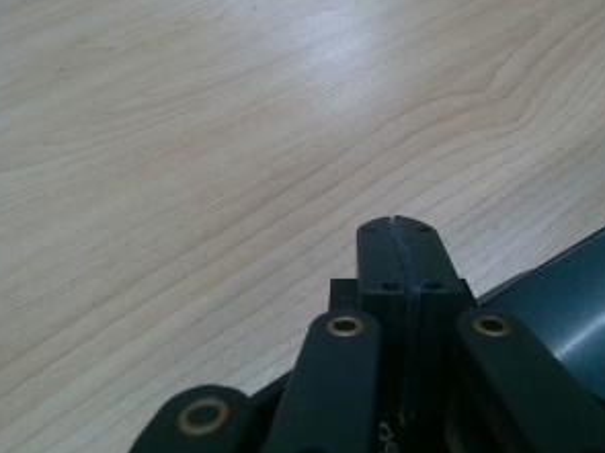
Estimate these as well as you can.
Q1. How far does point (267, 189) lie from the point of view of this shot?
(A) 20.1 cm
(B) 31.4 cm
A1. (A)

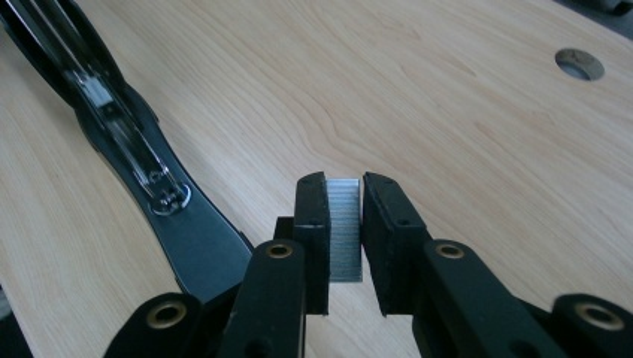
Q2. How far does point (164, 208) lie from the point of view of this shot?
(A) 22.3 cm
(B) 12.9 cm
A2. (A)

